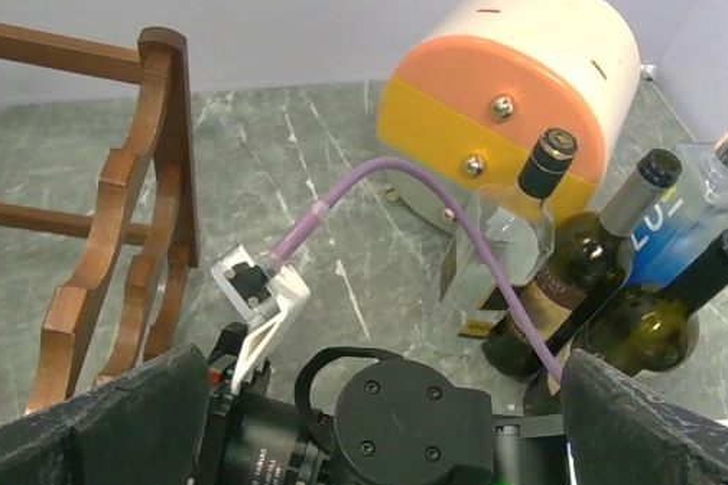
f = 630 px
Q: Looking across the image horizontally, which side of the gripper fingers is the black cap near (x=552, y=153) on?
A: right
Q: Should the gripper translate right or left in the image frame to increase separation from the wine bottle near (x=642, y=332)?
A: left
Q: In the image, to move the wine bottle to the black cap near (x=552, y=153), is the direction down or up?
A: up
